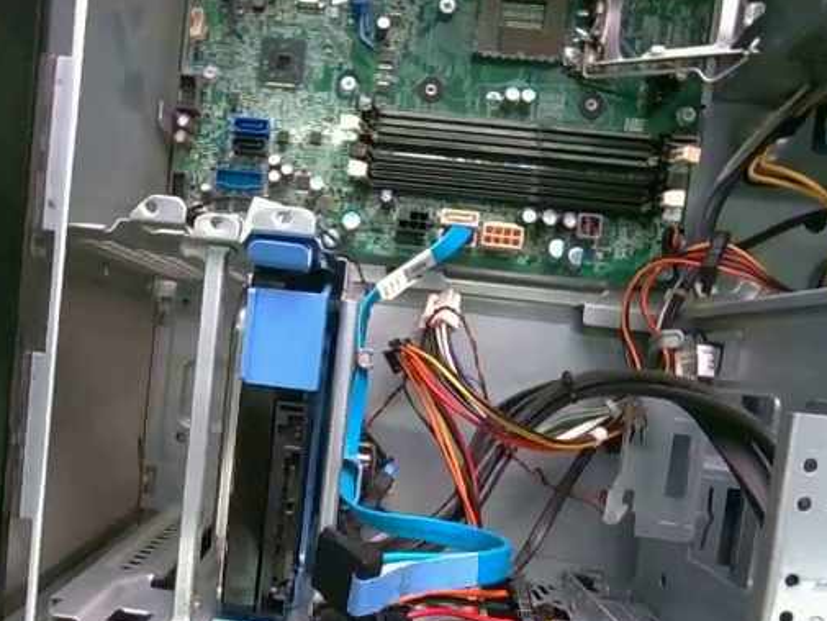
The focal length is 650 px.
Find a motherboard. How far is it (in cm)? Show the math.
Position in the image: (406, 113)
Endpoints: (172, 135), (696, 135)
Size in the image = 696 - 172 = 524 px
True size ≈ 24.8 cm
Depth = focal length * true size / size in the image = 650 * 24.8 / 524 = 30.8 cm
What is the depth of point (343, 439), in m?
0.190
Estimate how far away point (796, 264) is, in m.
0.314
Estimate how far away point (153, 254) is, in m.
0.241
